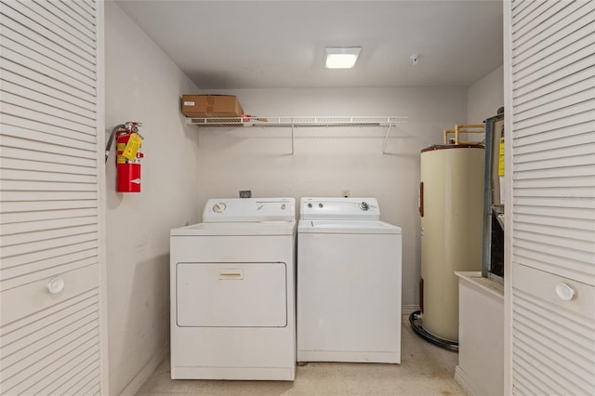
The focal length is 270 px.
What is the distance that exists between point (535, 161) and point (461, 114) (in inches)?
86.4

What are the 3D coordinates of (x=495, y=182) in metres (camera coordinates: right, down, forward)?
(1.10, -0.08, 1.50)

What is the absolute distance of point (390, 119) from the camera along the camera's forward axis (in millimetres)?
2643

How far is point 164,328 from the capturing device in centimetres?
209

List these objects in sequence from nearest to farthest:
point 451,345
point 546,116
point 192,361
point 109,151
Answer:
point 546,116
point 109,151
point 192,361
point 451,345

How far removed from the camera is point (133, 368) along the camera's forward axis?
169 cm

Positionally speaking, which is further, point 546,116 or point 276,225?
point 276,225

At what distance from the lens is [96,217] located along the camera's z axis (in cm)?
103

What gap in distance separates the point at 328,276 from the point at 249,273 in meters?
0.56

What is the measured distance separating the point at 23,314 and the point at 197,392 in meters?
1.27

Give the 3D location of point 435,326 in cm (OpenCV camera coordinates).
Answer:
(116, 108, 228)

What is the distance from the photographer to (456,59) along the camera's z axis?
2.22 meters

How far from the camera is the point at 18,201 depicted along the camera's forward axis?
0.78m

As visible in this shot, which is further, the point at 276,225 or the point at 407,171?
the point at 407,171

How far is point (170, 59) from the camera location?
2.20 meters

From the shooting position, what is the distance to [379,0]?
155 cm

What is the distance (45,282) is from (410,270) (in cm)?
281

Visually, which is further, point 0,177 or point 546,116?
point 546,116

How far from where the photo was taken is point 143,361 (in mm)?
1803

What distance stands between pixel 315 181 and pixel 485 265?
1638 mm

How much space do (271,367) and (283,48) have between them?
2.22 metres

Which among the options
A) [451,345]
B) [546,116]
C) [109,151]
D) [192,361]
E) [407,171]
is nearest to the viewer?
[546,116]

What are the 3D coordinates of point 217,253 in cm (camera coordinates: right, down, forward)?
(-51, 35, 173)
